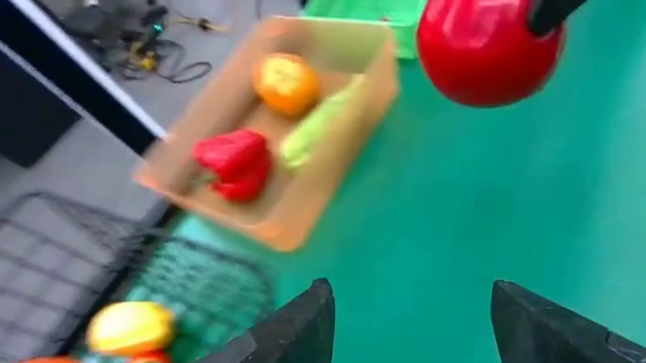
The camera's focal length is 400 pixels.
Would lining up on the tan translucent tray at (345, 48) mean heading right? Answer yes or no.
no
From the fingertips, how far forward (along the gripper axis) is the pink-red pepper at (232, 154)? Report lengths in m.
approx. 0.291 meters
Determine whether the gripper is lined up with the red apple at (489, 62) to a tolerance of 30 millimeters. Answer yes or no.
no
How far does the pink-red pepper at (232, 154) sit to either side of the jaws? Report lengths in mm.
left 152 millimeters
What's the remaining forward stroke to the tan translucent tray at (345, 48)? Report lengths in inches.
approx. 16.2 inches
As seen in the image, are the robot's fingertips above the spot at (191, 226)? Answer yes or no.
no
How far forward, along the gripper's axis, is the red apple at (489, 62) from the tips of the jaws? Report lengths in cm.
approx. 9.5 centimeters
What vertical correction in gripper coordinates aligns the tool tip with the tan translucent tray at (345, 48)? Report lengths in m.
up 0.091 meters
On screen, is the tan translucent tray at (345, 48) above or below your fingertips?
above
